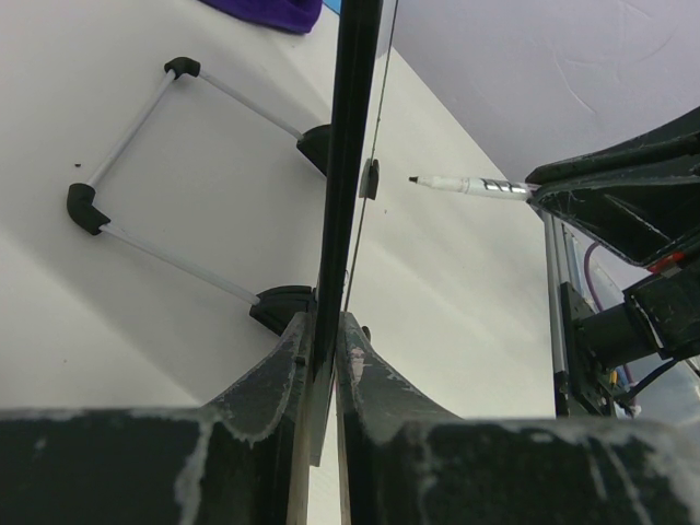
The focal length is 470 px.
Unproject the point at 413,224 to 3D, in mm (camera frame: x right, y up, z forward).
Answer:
(58, 35, 436)

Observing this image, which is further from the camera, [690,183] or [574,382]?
[574,382]

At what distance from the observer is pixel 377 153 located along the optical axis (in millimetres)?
458

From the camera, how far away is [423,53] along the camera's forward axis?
71.8 centimetres

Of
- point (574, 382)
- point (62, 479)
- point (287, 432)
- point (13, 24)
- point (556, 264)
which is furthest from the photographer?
point (556, 264)

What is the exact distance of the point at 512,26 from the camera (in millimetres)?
670

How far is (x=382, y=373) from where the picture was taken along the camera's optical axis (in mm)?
95

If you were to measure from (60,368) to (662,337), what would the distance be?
53.3cm

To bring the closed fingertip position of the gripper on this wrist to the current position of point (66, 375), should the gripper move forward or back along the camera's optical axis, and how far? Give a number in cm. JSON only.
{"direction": "forward", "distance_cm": 2.7}

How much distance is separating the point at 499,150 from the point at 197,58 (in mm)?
557

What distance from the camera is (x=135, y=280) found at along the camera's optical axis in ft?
0.708

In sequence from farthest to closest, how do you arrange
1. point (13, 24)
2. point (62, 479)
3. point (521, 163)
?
point (521, 163) → point (13, 24) → point (62, 479)

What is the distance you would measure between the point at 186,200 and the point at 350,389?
207 millimetres

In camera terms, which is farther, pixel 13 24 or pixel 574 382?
pixel 574 382

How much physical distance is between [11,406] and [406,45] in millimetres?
705

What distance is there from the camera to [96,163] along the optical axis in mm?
232

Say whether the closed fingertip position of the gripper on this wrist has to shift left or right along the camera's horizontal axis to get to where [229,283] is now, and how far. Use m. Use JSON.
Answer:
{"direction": "left", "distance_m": 0.057}

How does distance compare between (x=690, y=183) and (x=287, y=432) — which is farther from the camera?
(x=690, y=183)

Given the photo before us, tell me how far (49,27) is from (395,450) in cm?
31.4

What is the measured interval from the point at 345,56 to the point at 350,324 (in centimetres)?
7.1

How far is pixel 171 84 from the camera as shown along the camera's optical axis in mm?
301

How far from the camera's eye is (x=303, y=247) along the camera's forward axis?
0.311m

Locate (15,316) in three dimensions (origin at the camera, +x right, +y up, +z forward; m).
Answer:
(-0.127, -0.021, 0.173)

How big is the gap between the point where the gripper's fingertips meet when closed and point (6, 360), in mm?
118

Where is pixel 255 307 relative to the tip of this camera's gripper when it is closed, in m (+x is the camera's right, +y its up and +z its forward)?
(-0.043, -0.005, 0.104)

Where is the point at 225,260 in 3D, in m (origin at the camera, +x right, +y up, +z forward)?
(-0.069, 0.001, 0.259)

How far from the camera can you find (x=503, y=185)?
27.6 centimetres
